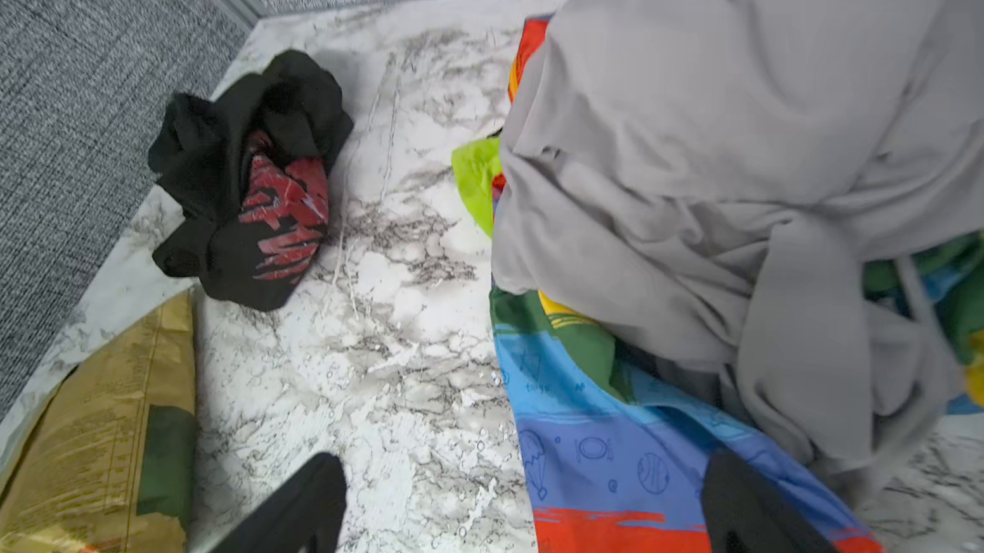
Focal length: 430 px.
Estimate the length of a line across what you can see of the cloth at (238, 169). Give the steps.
Physical span ≈ 18.5 cm
Edge pixels: (150, 147), (327, 193)
Apparent span = sqrt((327 - 150)^2 + (193 - 147)^2) = 183 px
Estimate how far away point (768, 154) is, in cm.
17.7
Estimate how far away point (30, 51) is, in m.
0.525
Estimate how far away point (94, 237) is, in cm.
60.0
